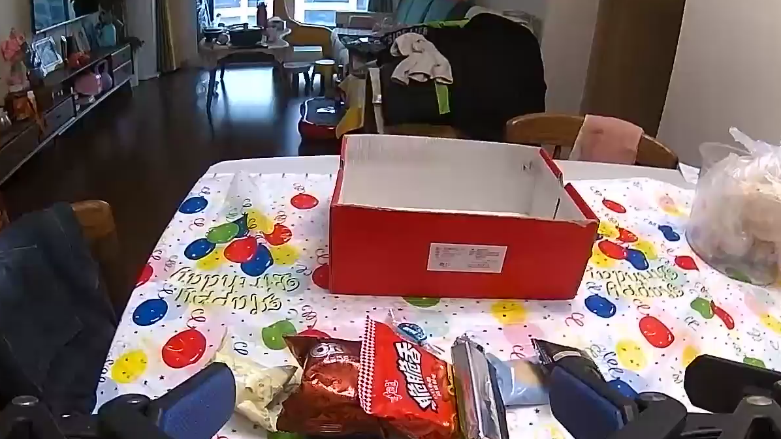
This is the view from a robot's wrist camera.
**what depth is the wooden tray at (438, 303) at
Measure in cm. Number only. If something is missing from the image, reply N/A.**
N/A

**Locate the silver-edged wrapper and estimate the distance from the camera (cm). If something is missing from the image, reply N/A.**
(480, 409), 35.2 centimeters

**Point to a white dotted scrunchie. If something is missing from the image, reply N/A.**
N/A

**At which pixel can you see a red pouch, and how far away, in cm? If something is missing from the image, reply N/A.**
(409, 387), 35.2 centimeters

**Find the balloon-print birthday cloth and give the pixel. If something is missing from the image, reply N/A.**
(242, 266)

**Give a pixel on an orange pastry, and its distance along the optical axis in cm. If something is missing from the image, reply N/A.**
N/A

